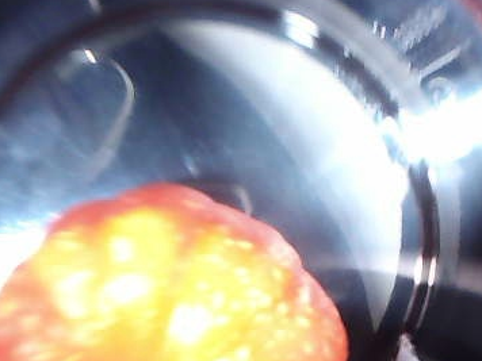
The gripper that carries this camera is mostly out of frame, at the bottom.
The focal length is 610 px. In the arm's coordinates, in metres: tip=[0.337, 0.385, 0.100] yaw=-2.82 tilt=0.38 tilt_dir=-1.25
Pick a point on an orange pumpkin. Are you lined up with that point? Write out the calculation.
Orange pumpkin: pixel (157, 311)
Where the gripper would land: (179, 359)
Error right in the image ≈ -0.004 m
Error up in the image ≈ 0.014 m
Image right, in the arm's axes = (cos(yaw), sin(yaw)) = (cos(-2.82), sin(-2.82)) = (-0.949, -0.316)
Image up, in the arm's axes = (-sin(yaw), cos(yaw)) = (0.316, -0.949)
Move = error right * image right + error up * image up = -0.004 * (-0.949, -0.316) + 0.014 * (0.316, -0.949) = (0.008, -0.012) m
New position = tip + move = (0.337, 0.385) + (0.008, -0.012) = (0.345, 0.373) m
Distance to move = sqrt(0.008^2 + (-0.012)^2) = 0.014 m
Lined up (within 0.02 m)? 0.014 < 0.02, so yes
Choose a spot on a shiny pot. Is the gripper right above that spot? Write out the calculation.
Shiny pot: pixel (278, 81)
Where the gripper would land: (179, 359)
Error right in the image ≈ 0.022 m
Error up in the image ≈ 0.063 m
Image right, in the arm's axes = (cos(yaw), sin(yaw)) = (cos(-2.82), sin(-2.82)) = (-0.949, -0.316)
Image up, in the arm's axes = (-sin(yaw), cos(yaw)) = (0.316, -0.949)
Move = error right * image right + error up * image up = 0.022 * (-0.949, -0.316) + 0.063 * (0.316, -0.949) = (-0.001, -0.067) m
New position = tip + move = (0.337, 0.385) + (-0.001, -0.067) = (0.336, 0.318) m
Distance to move = sqrt((-0.001)^2 + (-0.067)^2) = 0.067 m
Lined up (within 0.02 m)? 0.067 >= 0.02, so no
